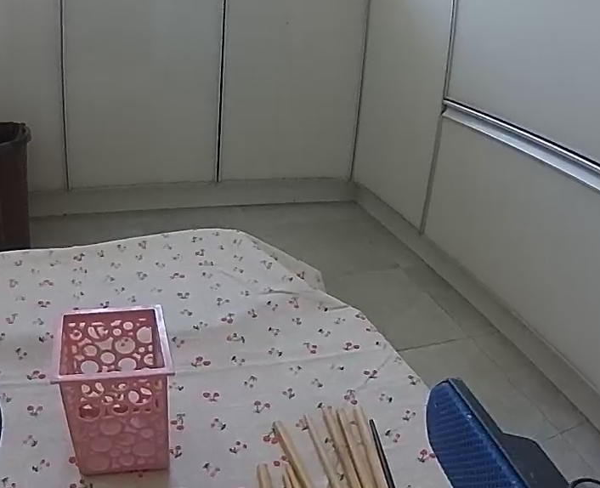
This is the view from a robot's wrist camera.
Point [578, 42] lies at roughly 2.4 ft from the camera.
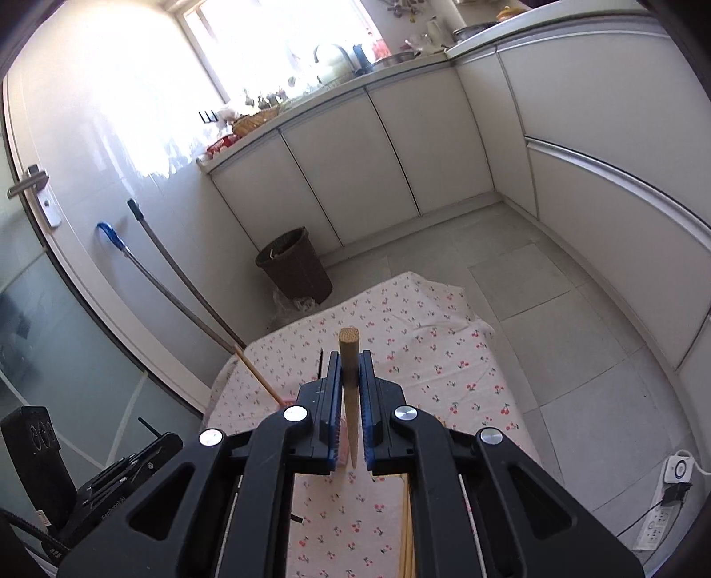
Point [168, 375] lies at roughly 1.7 ft from the camera.
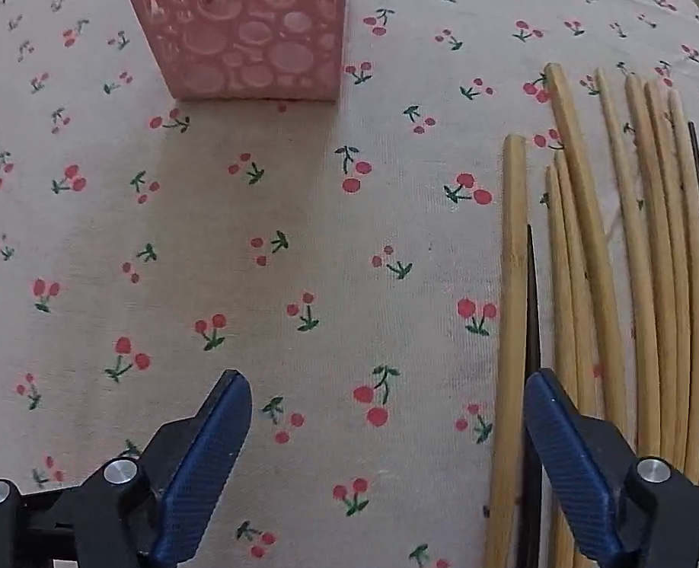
Point [379, 224] lies at roughly 0.5 ft from the camera.
